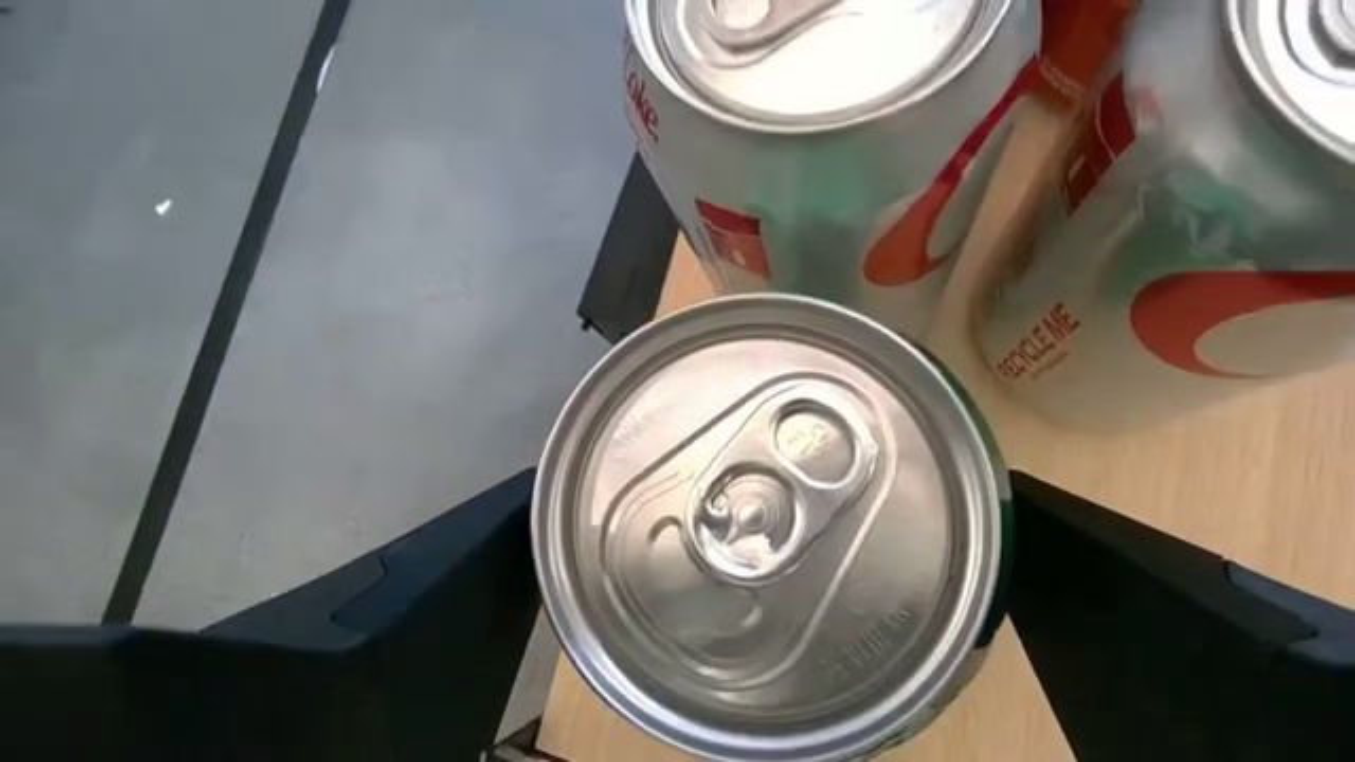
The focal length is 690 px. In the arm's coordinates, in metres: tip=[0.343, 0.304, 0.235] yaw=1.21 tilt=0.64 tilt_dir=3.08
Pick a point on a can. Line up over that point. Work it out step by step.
Can: pixel (773, 525)
Spot straight below the gripper: (747, 507)
Error right in the picture ≈ 0.007 m
Error up in the picture ≈ -0.005 m
Picture right, in the arm's axes = (cos(yaw), sin(yaw)) = (cos(1.21), sin(1.21)) = (0.353, 0.936)
Picture up, in the arm's axes = (-sin(yaw), cos(yaw)) = (-0.936, 0.353)
Move = error right * picture right + error up * picture up = 0.007 * (0.353, 0.936) + (-0.005) * (-0.936, 0.353) = (0.007, 0.005) m
Target = tip + move = (0.343, 0.304) + (0.007, 0.005) = (0.350, 0.309) m
Distance to move = sqrt(0.007^2 + 0.005^2) = 0.009 m
Lined up before the move (within 0.02 m)? 0.009 < 0.02, so yes
